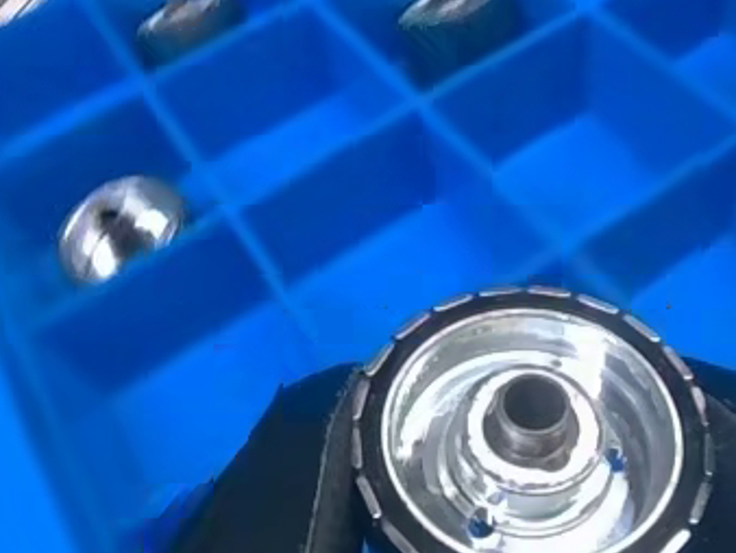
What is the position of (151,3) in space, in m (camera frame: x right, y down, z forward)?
(-0.068, -0.085, 0.274)

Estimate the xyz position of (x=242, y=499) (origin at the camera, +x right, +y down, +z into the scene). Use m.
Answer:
(-0.011, 0.020, 0.074)

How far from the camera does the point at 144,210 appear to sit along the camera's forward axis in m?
0.218

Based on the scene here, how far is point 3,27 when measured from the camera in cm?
26.0

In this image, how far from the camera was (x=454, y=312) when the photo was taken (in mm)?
96

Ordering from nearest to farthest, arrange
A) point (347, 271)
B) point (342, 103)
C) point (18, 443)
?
1. point (18, 443)
2. point (347, 271)
3. point (342, 103)

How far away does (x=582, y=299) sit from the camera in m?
0.095

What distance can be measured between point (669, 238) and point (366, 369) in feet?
0.379

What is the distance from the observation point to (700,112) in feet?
0.614

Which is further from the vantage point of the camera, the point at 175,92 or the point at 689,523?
the point at 175,92

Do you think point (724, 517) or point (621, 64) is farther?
point (621, 64)

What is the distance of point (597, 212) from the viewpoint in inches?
8.28

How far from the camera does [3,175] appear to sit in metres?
0.228

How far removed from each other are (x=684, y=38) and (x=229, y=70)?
125 mm

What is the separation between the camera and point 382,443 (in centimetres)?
8.7

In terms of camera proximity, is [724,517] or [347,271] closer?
[724,517]

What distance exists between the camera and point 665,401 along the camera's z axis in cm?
8.6

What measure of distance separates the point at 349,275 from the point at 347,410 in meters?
0.127

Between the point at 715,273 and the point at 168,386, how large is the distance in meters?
0.132

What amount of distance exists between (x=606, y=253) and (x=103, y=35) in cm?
16.7

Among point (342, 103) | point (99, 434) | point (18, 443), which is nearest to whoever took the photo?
point (18, 443)

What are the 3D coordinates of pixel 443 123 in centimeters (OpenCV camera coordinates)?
(1.8, -3.5, 20.0)

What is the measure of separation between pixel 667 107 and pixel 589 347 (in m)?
0.124
